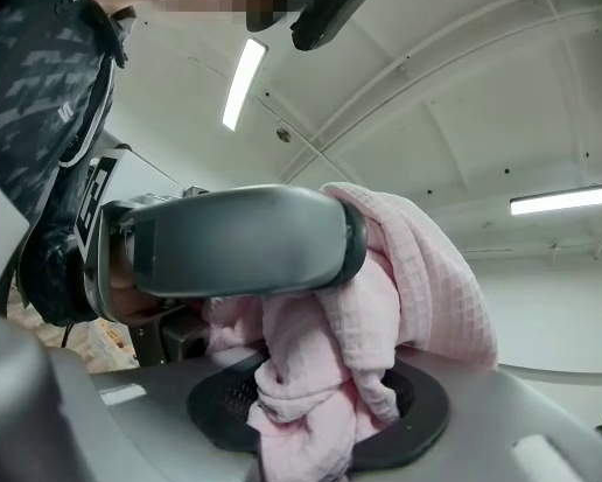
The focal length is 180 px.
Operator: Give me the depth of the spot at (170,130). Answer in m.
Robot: 2.41 metres
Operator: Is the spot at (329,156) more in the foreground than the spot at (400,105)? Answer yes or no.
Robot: no
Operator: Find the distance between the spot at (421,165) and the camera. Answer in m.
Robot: 1.90 metres
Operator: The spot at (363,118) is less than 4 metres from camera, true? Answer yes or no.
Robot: yes
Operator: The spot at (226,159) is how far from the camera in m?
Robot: 3.01 metres
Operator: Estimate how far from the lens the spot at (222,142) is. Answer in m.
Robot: 2.94 metres
